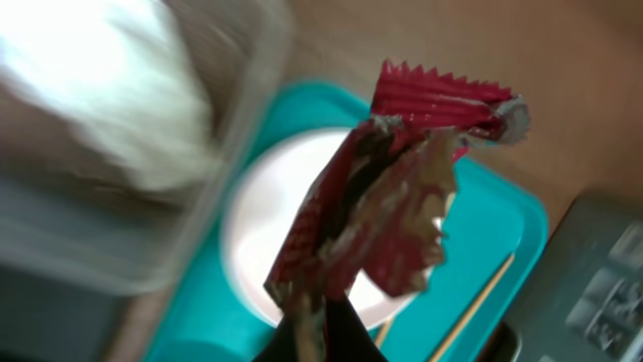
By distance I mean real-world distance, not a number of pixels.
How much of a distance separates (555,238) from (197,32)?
1.285ft

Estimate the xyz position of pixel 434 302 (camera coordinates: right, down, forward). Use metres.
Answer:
(0.114, 0.122, 0.331)

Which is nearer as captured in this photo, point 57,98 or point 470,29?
point 57,98

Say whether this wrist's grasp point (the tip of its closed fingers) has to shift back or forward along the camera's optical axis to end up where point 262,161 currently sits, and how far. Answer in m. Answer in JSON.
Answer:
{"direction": "forward", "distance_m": 0.172}

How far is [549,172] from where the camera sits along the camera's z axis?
0.326m

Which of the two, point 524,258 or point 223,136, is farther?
point 524,258

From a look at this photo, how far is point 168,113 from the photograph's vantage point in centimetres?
23.7

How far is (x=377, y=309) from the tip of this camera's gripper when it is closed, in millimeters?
219

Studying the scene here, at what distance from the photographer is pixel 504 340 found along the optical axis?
0.350 m

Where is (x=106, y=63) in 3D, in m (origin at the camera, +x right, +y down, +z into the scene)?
(-0.141, -0.077, 0.211)

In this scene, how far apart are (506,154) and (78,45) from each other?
0.356 m

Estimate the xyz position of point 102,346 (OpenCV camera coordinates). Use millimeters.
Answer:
(-191, 143, 281)

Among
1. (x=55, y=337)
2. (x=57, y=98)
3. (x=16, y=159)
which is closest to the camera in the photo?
(x=57, y=98)

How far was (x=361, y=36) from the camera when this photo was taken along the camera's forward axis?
0.268m

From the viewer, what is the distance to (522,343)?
324 millimetres

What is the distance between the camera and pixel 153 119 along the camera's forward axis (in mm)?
235

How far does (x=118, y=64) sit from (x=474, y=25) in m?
0.282

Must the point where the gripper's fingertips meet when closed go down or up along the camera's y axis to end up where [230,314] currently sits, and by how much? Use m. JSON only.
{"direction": "down", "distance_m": 0.087}

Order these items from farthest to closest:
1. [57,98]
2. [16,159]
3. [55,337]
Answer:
[55,337], [16,159], [57,98]

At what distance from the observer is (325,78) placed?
27.0cm

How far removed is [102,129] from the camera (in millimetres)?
228

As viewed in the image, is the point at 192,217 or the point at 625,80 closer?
the point at 192,217

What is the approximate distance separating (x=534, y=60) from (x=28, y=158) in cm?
43.2

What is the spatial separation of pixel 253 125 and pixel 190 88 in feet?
0.177

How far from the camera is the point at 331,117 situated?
274mm

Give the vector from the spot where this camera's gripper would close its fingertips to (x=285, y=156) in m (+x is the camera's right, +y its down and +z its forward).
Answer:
(-0.029, -0.055, 0.172)

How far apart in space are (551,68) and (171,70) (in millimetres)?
332
